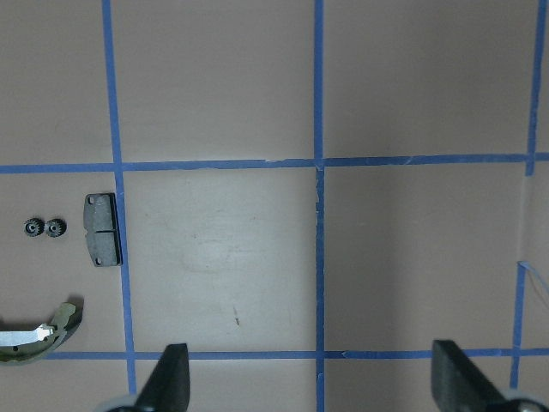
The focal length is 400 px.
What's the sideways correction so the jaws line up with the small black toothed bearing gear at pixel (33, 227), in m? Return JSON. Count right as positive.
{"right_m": -0.310}
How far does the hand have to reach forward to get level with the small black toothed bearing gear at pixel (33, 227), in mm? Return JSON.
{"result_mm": 320}
